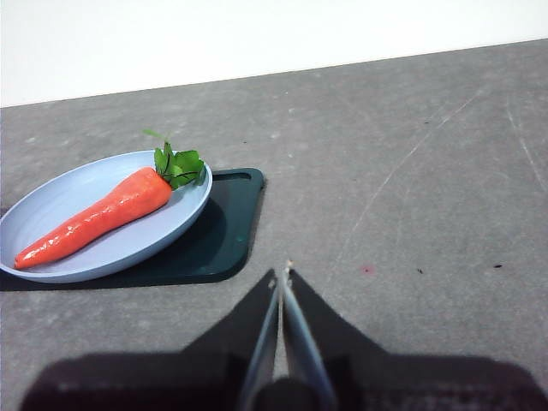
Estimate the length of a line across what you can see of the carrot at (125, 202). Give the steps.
True size ~ 15.9 cm
Edges: (46, 262), (193, 151)
Apparent size = sqrt((193 - 46)**2 + (262 - 151)**2) = 184 px
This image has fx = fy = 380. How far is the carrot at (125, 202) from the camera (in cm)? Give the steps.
Distance = focal length * true size / apparent size = 380 * 15.9 / 184 = 32.8 cm
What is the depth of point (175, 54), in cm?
70.9
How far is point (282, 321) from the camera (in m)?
0.122
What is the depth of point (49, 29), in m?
0.695
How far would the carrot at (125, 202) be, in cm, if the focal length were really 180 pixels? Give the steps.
Distance = focal length * true size / apparent size = 180 * 15.9 / 184 = 15.6 cm
